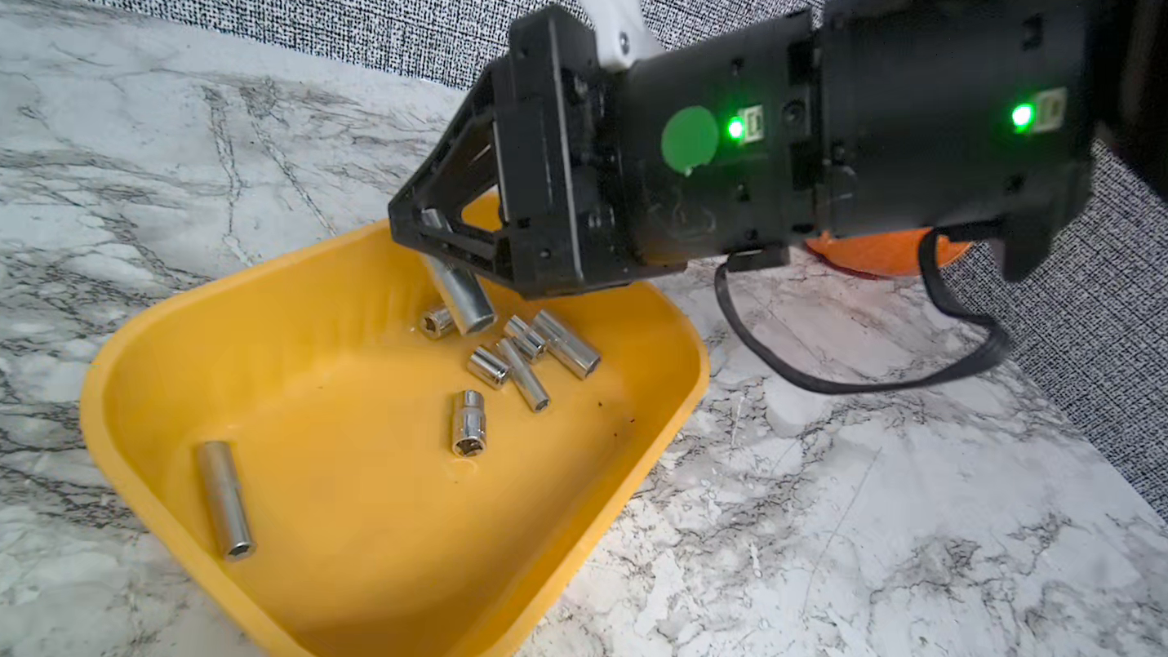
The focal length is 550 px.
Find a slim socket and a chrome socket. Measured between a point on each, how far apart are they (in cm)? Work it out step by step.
Slim socket: at (536, 396), depth: about 28.6 cm
Chrome socket: at (569, 348), depth: about 31.0 cm
Offset across the image: about 3.1 cm
Depth offset = 31.0 - 28.6 = 2.4 cm
Total distance = sqrt(offset across the image^2 + depth offset^2) = sqrt(3.1^2 + 2.4^2) = 3.9 cm
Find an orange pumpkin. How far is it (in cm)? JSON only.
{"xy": [873, 259], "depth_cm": 51.5}
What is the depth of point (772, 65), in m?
0.14
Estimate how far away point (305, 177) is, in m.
0.34
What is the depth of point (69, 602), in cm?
17.7
